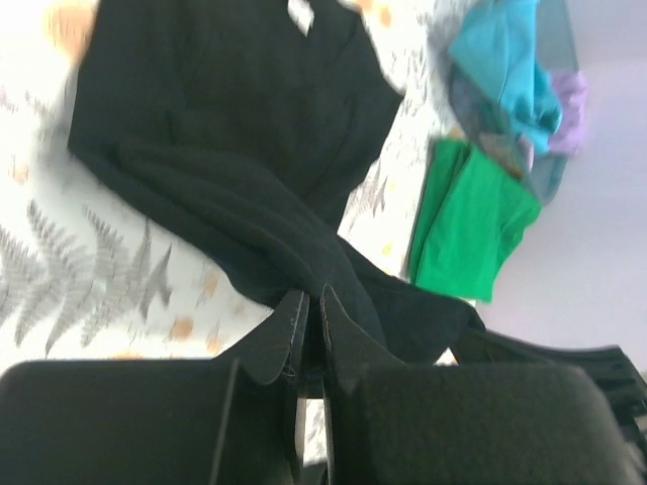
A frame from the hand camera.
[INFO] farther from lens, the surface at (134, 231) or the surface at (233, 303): the surface at (233, 303)
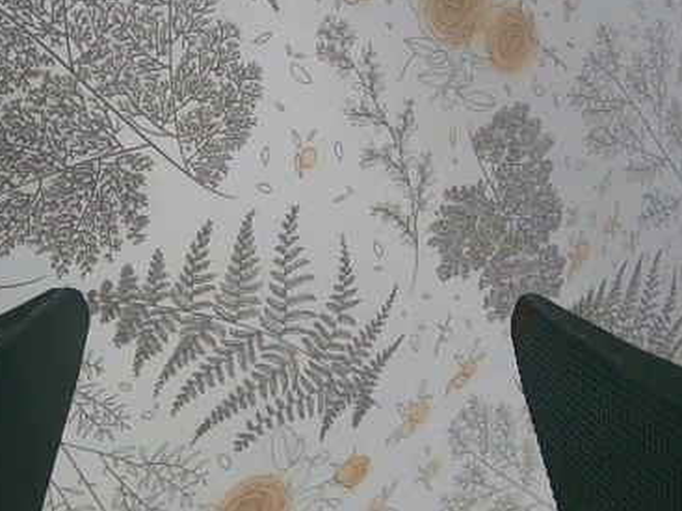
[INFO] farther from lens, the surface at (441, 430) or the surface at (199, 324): the surface at (441, 430)
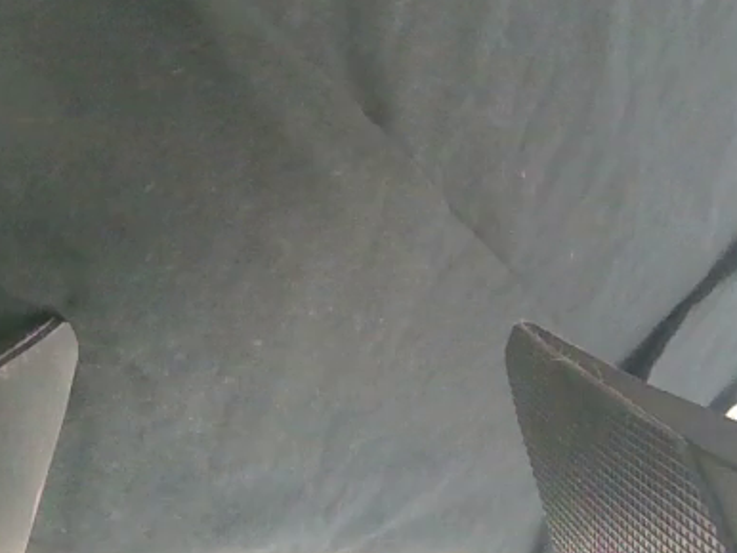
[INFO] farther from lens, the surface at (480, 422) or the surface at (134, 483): the surface at (480, 422)
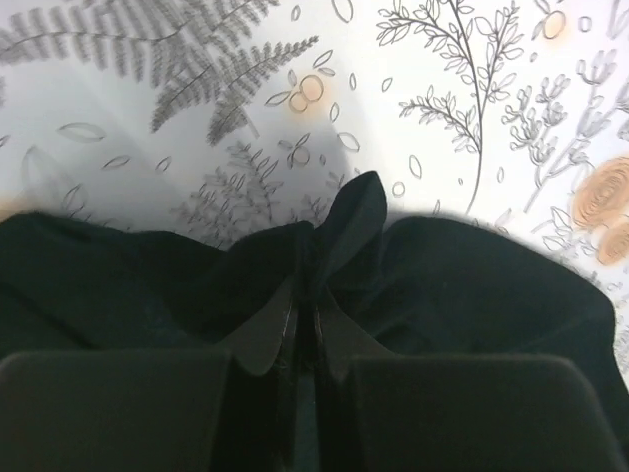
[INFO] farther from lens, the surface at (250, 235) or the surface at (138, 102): the surface at (250, 235)
